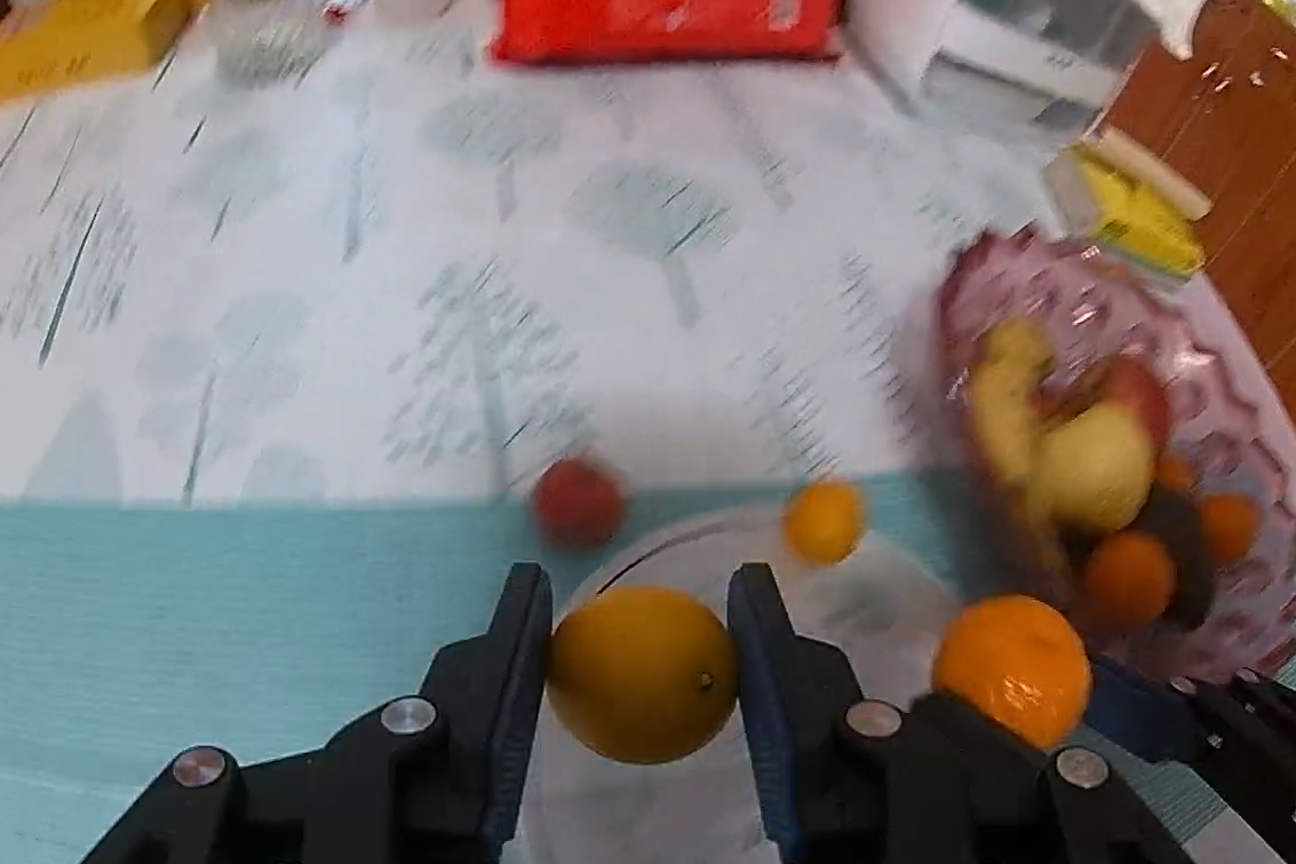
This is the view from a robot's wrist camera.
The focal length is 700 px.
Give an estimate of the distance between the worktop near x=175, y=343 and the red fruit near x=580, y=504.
201 millimeters
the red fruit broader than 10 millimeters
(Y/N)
Y
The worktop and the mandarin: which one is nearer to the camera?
The mandarin
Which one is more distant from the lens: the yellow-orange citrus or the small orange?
The small orange
